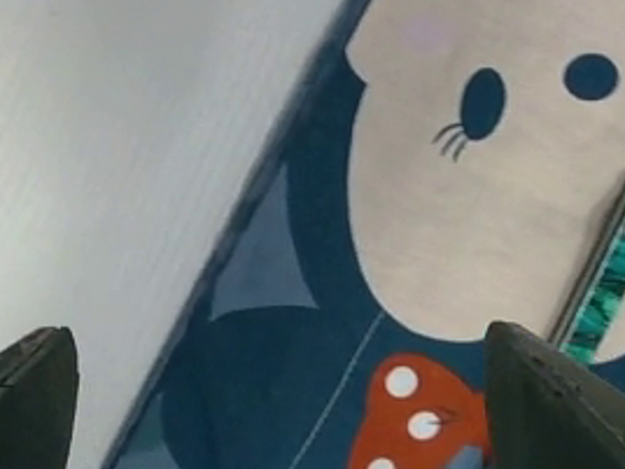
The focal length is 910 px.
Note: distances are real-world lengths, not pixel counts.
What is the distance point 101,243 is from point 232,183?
0.133 feet

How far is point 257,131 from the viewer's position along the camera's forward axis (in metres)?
0.249

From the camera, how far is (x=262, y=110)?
0.248m

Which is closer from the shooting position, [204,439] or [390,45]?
[390,45]

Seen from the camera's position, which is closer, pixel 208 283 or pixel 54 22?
pixel 54 22

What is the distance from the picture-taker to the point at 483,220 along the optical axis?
26.1 cm

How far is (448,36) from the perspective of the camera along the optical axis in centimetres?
24.5

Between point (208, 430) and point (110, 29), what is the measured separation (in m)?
0.119

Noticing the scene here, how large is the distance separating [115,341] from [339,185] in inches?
3.11

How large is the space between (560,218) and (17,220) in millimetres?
153

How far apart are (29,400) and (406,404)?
170 millimetres

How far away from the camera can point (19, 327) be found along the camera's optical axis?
0.259 m

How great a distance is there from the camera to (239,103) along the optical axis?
0.809ft

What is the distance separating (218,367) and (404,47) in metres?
0.105

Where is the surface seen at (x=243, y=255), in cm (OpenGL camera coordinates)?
(-2.0, -0.6, -25.7)

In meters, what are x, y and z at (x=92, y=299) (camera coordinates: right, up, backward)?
(-0.063, -0.019, -0.258)

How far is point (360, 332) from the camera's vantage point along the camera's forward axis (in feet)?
0.876

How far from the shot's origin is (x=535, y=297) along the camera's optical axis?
0.270 metres

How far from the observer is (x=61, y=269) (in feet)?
0.836

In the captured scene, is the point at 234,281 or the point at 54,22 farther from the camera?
the point at 234,281

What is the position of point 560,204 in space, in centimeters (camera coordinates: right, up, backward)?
(7.0, 0.9, -26.2)
